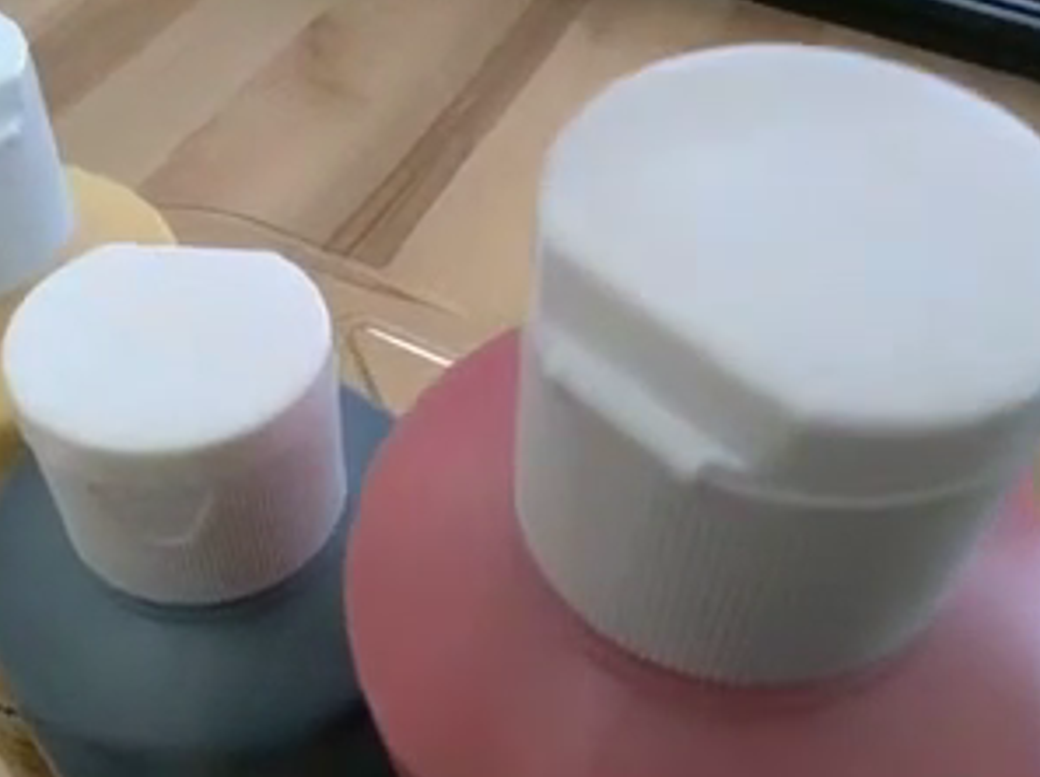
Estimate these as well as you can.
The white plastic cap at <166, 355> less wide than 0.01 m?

Nope.

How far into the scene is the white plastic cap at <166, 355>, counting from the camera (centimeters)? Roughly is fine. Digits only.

10

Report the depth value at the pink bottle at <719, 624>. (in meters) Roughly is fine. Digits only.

0.06

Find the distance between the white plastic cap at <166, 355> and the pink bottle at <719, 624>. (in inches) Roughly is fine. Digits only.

2

